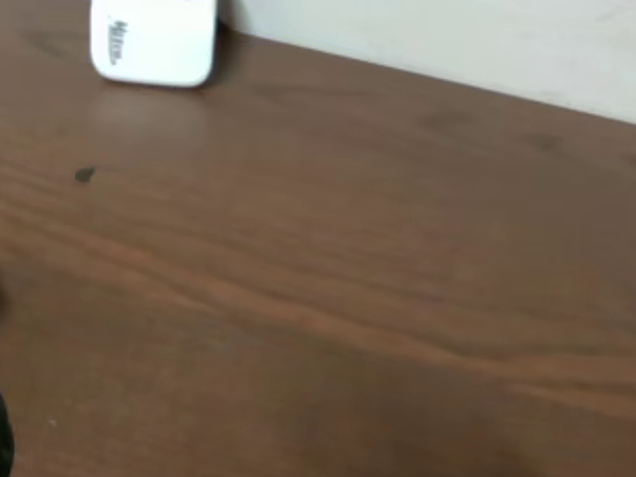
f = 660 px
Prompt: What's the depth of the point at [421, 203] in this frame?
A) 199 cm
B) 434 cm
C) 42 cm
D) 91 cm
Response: C) 42 cm

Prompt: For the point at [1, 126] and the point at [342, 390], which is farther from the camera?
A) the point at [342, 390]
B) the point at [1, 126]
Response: B) the point at [1, 126]

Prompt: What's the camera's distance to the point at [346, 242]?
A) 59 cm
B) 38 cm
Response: B) 38 cm

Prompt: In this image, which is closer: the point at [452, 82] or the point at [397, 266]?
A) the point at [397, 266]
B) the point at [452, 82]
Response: A) the point at [397, 266]

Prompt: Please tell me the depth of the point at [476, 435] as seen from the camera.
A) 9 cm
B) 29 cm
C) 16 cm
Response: B) 29 cm

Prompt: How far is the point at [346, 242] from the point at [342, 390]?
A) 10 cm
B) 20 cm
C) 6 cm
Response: A) 10 cm

